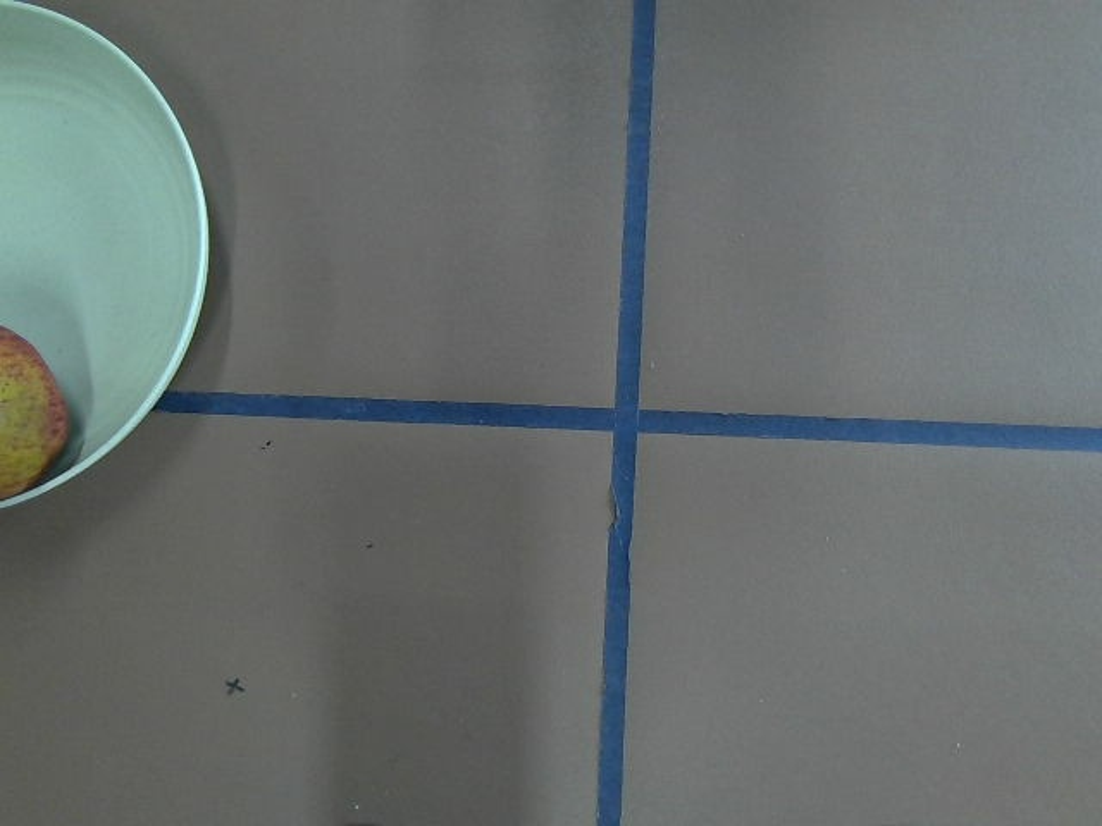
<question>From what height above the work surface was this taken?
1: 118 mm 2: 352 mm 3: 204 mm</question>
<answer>2</answer>
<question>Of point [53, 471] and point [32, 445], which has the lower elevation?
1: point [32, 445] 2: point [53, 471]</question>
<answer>2</answer>
